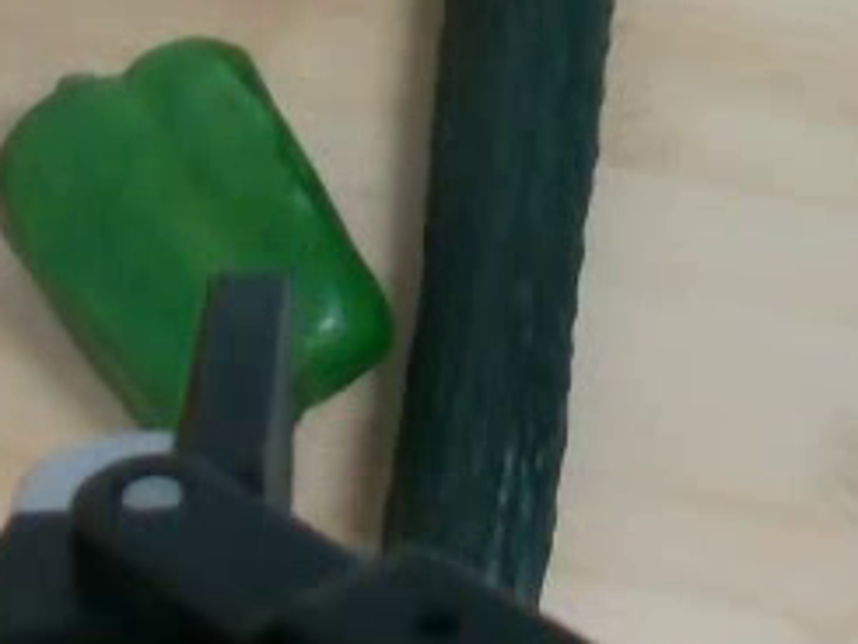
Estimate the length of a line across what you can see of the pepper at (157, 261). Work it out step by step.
Physical size ≈ 5.9 cm
Edge pixels: (62, 316), (314, 172)
Size in the image = √((314 - 62)² + (316 - 172)²) = 290 px
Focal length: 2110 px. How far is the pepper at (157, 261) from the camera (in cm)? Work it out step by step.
Distance from the camera = focal length × physical size / size in the image = 2110 × 5.9 / 290 = 42.9 cm
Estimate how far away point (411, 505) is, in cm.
43.6
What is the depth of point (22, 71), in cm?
50.0
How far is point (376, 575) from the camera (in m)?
0.12
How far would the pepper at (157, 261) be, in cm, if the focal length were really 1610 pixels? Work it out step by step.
Distance from the camera = focal length × physical size / size in the image = 1610 × 5.9 / 290 = 32.8 cm
